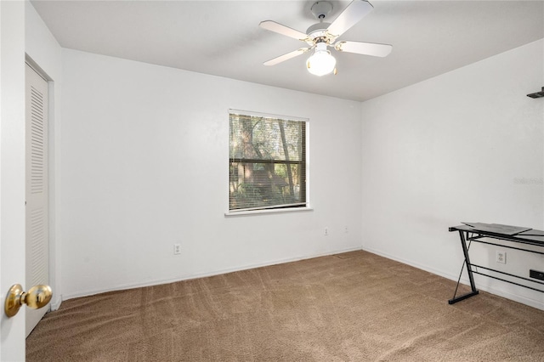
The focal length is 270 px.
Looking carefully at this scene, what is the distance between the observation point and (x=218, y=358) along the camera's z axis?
5.87ft

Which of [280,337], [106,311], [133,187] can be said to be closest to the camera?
[280,337]

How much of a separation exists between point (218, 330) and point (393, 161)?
10.4ft

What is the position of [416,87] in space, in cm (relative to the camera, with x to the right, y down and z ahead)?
(191, -124, 351)

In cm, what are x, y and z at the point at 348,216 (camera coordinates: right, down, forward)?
(122, 57, 429)

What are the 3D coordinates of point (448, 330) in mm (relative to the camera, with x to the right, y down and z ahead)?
(1389, 1174, 2102)

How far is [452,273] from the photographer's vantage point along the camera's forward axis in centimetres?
314

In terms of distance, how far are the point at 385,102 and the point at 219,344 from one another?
12.3 feet

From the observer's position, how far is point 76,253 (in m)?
2.62

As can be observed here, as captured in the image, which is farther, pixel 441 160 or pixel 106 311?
pixel 441 160

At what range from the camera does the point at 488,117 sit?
2.81m

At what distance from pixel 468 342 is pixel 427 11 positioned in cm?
247

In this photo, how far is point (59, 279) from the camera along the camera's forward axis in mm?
2516

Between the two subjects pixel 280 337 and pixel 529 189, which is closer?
pixel 280 337

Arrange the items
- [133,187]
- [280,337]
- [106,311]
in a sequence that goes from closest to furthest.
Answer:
[280,337]
[106,311]
[133,187]

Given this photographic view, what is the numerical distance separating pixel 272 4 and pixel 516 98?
2516mm

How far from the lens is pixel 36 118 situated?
2162mm

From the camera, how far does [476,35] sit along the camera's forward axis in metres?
2.33

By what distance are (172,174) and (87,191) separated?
0.82 m

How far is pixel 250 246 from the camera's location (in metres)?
3.52

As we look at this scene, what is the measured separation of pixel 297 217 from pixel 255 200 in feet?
2.28

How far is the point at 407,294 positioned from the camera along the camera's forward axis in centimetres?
274
